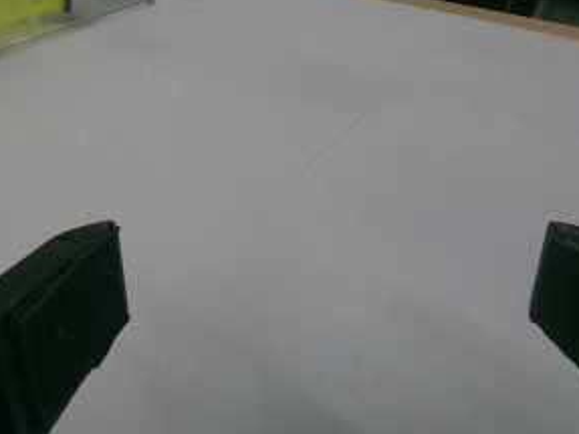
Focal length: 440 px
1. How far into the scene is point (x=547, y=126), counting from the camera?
About 25.0 cm.
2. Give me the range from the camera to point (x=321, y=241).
Looks like 18.1 cm.
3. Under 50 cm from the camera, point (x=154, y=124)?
yep
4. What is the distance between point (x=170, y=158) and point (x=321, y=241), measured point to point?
Around 9.4 cm.
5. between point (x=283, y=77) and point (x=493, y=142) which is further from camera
Point (x=283, y=77) lies farther out.
